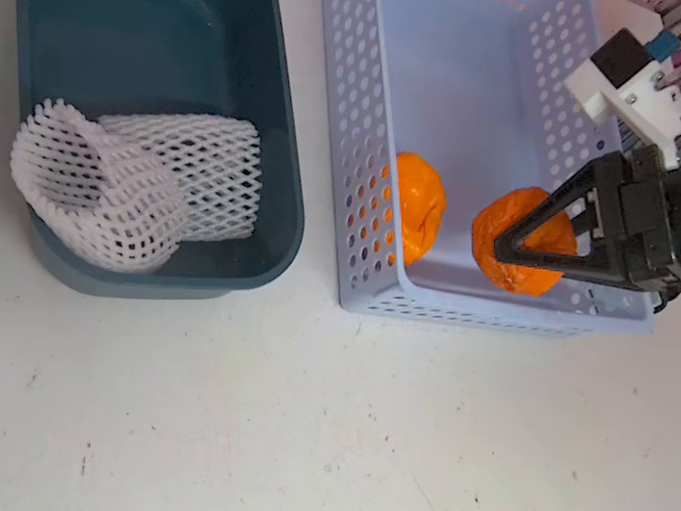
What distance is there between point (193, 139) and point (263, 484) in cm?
20.6

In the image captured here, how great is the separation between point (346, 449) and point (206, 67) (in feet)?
0.89

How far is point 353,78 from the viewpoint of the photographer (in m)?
0.49

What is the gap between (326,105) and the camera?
52.9cm

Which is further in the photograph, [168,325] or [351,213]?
[351,213]

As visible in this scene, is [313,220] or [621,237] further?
[313,220]

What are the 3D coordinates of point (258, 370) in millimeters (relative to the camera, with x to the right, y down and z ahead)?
(-56, 72, 420)

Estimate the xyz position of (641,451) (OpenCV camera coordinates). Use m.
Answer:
(0.270, 0.170, 0.612)

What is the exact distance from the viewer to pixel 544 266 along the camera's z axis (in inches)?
17.08

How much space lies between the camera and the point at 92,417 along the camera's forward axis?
35.1 cm

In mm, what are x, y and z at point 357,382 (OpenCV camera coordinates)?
(10, 86, 461)

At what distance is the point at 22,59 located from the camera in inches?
12.95

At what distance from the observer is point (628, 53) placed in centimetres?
43.6

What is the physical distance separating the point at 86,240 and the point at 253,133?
6.12 inches

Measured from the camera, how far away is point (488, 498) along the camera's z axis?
1.623 ft

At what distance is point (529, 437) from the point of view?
0.54 m

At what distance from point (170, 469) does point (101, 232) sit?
0.494 feet

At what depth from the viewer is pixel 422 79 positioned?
0.59 m

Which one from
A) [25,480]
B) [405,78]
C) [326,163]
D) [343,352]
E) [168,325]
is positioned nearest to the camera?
[25,480]

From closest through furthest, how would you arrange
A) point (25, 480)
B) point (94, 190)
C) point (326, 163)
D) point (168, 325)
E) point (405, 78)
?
point (94, 190) < point (25, 480) < point (168, 325) < point (326, 163) < point (405, 78)

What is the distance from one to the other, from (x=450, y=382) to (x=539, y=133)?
0.868ft

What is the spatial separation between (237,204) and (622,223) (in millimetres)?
229

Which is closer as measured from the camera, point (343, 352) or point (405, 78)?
point (343, 352)
